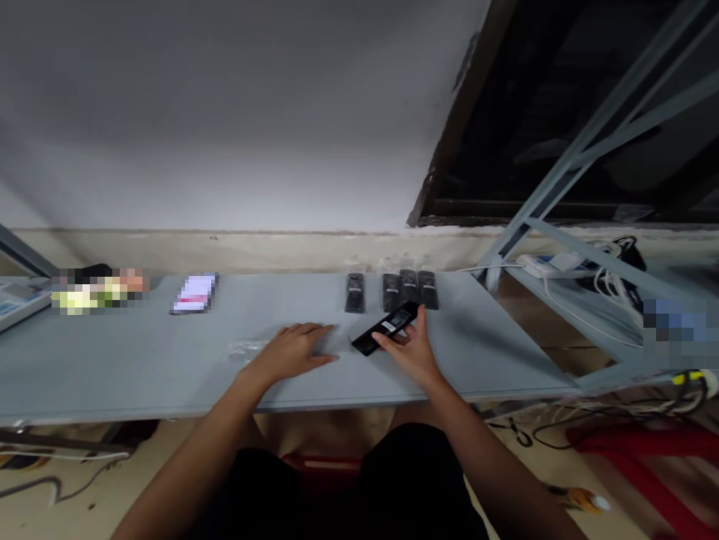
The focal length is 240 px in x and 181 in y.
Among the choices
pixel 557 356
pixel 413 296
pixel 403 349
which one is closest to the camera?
pixel 403 349

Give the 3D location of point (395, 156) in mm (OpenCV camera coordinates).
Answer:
(73, -322, 519)

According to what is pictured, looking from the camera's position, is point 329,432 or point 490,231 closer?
point 490,231

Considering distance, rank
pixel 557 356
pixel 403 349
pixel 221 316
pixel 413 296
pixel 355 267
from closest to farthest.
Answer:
1. pixel 403 349
2. pixel 221 316
3. pixel 413 296
4. pixel 355 267
5. pixel 557 356

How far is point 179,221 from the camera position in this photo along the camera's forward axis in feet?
1.907

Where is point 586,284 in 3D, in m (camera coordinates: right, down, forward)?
(0.560, 0.048, 0.668)

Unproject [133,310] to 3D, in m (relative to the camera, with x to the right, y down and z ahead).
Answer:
(-0.496, 0.117, 0.473)

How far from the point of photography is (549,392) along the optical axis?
482 millimetres

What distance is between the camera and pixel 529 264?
687 millimetres

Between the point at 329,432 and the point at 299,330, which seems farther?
the point at 329,432

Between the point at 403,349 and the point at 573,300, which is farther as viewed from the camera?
the point at 573,300

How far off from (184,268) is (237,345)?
0.365 metres

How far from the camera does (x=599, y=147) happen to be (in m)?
0.453

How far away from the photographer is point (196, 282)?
551mm

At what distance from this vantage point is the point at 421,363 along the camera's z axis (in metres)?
0.402

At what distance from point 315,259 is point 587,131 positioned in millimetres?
605

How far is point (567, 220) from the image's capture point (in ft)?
2.430

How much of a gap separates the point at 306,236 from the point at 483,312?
497 mm

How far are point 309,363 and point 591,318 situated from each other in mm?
573

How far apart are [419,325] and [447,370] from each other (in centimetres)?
12.2

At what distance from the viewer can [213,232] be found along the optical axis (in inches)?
23.38

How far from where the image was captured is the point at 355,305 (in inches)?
21.66

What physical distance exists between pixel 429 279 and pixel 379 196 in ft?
1.031
